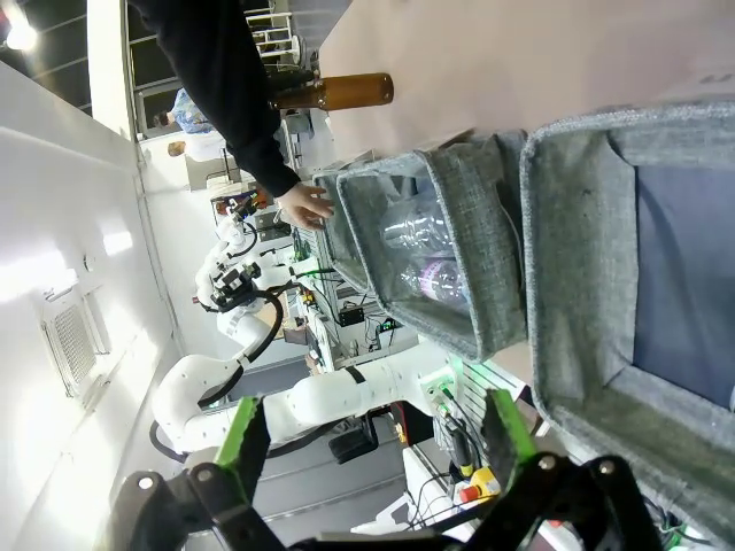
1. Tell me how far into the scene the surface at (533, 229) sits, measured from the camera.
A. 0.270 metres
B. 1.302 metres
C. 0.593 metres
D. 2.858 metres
A.
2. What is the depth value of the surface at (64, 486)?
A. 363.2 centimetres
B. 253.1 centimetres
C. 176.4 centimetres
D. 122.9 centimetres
C.
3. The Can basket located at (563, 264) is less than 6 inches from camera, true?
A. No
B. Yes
A.
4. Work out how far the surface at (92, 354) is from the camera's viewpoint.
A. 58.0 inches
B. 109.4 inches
B.
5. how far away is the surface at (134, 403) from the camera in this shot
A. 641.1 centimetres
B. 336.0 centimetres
B.
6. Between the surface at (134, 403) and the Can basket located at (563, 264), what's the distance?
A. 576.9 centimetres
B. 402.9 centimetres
B.
